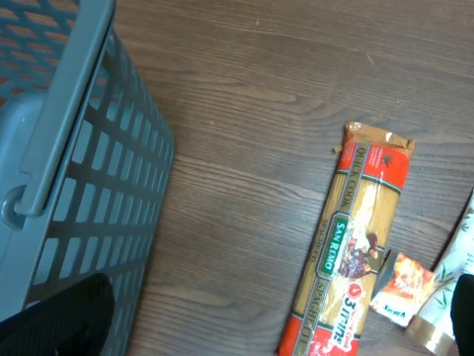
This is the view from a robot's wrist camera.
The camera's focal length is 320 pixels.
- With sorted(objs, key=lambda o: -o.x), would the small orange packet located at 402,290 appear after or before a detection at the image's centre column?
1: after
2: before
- 2
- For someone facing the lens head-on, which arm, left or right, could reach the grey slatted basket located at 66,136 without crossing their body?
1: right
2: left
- 1
